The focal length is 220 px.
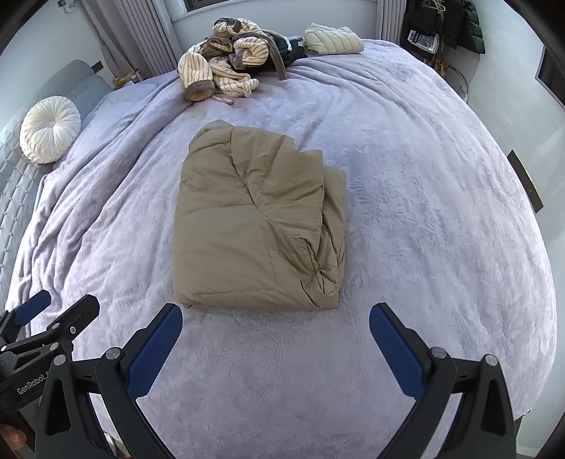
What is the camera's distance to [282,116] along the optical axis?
0.559 metres

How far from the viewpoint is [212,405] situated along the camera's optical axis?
0.246 meters

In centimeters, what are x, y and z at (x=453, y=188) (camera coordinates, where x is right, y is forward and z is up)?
(38.8, 39.0, 10.0)

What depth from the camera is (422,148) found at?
0.453 m

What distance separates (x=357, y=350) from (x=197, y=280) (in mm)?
248

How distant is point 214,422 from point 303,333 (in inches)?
8.06

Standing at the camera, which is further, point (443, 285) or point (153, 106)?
point (153, 106)

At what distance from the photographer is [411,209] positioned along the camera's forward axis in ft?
1.232

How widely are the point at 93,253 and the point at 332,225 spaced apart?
0.589 meters

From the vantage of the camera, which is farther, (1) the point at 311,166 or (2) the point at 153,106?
(2) the point at 153,106

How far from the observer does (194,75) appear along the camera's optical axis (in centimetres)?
64.3

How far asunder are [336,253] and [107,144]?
0.970 meters

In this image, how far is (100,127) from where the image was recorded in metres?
0.711

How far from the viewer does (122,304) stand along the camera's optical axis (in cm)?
37.4

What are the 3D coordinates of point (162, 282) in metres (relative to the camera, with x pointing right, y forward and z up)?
(-0.233, 0.382, -0.101)

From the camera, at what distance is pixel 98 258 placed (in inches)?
16.74

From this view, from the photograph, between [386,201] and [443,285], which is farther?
[386,201]

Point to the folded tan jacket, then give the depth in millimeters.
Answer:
(256, 220), 297 millimeters
